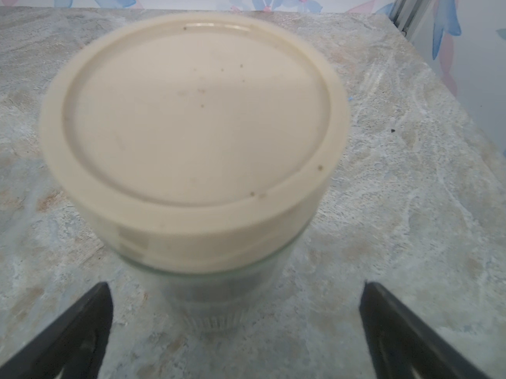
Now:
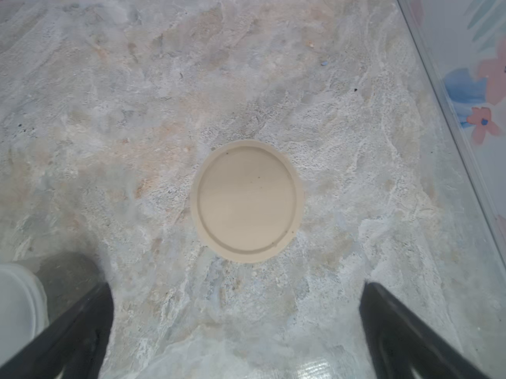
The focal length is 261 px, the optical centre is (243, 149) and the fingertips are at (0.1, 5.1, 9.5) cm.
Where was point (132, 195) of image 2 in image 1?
[34, 205]
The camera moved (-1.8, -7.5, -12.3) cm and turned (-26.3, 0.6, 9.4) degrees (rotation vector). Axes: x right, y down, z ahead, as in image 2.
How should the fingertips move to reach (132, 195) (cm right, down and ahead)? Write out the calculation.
Match in image 1: (34, 205)
Lens distortion: small
Corrected for the turn = (34, 205) rotated by (26.3, -0.6, -9.4) degrees = (36, 117)
Disparity in x = 36 - 132 = -96 px
Pixels from centre = 36 - 243 = -207 px
Depth = (focal length * move right - pixels from centre * move ahead) / disparity = (261 * (-1.8) - (-207) * (-12.3)) / (-96) = (-469.8 - 2546.1) / (-96) = -3015.9 / (-96) = 31.4 cm
Right of the camera: about -13.3 cm
Down from the camera: about 5.2 cm
From the fingertips = (right, down, depth) - fingertips = (-13.3, 5.2, 31.4) - (0.1, 5.1, 9.5) = (-13.4, 0.1, 21.9) cm
Between the fingers? no
